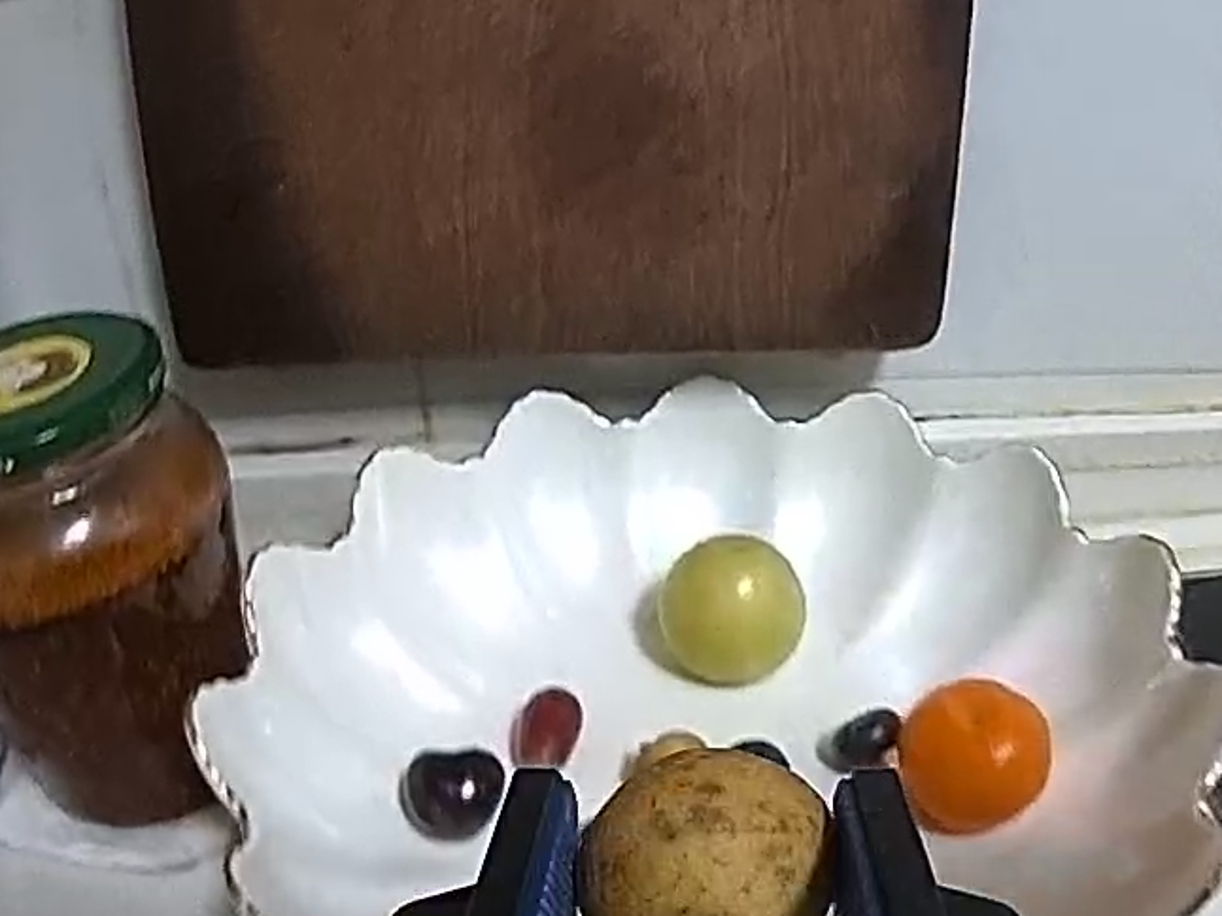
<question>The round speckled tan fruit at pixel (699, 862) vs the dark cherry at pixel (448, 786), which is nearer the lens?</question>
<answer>round speckled tan fruit</answer>
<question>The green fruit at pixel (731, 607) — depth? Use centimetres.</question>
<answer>36.6</answer>
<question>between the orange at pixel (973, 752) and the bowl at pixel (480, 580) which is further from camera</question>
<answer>bowl</answer>
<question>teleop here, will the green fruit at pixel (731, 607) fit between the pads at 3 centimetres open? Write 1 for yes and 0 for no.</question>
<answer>0</answer>
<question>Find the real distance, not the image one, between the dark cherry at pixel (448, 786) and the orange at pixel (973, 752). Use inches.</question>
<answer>5.8</answer>
